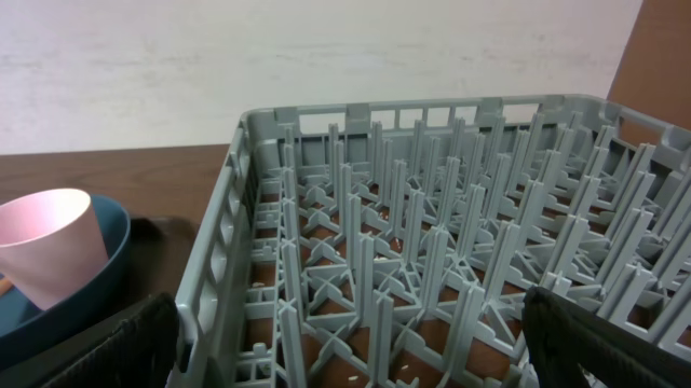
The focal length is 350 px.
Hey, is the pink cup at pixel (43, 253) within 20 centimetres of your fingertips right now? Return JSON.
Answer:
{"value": false}
